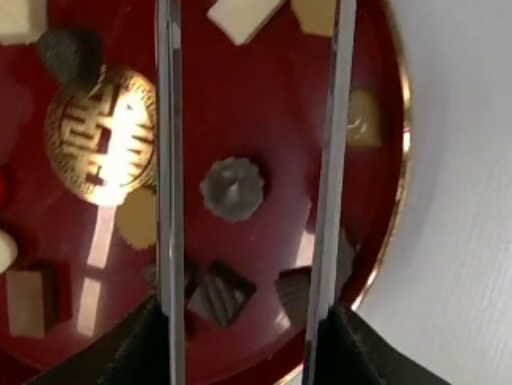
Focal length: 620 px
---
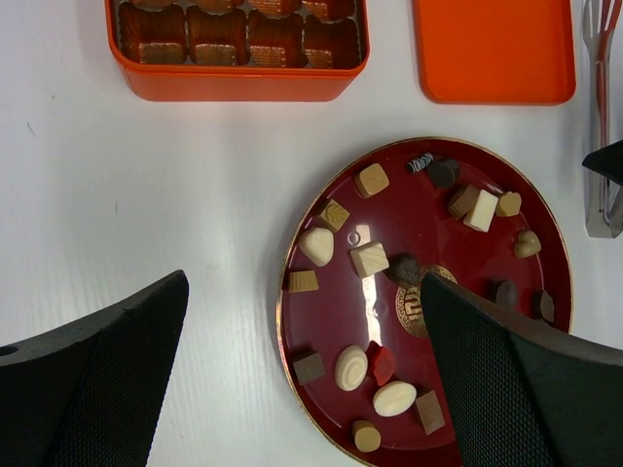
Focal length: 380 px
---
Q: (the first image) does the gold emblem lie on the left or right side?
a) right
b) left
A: b)
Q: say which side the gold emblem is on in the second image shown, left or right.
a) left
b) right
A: b)
